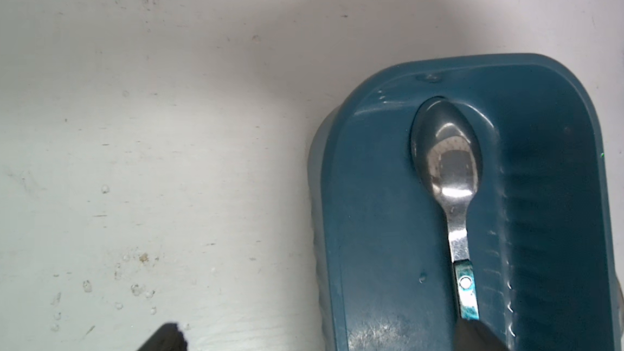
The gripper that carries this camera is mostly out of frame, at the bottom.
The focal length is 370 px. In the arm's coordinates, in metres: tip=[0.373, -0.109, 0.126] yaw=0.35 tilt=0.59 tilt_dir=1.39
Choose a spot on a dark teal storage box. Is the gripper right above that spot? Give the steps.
Dark teal storage box: at (553, 172)
Where the gripper would land: (258, 235)
Offset right in the image ≈ 0.174 m
Offset up in the image ≈ 0.031 m
Image right, in the arm's axes = (cos(yaw), sin(yaw)) = (cos(0.35), sin(0.35)) = (0.939, 0.343)
Image up, in the arm's axes = (-sin(yaw), cos(yaw)) = (-0.343, 0.939)
Move = offset right · image right + offset up · image up = 0.174 · (0.939, 0.343) + 0.031 · (-0.343, 0.939) = (0.153, 0.089) m
Target = tip + move = (0.373, -0.109) + (0.153, 0.089) = (0.526, -0.020) m
Length of the move = √(0.153² + 0.089²) = 0.177 m
Lined up (within 0.02 m)? 0.177 ≥ 0.02, so no
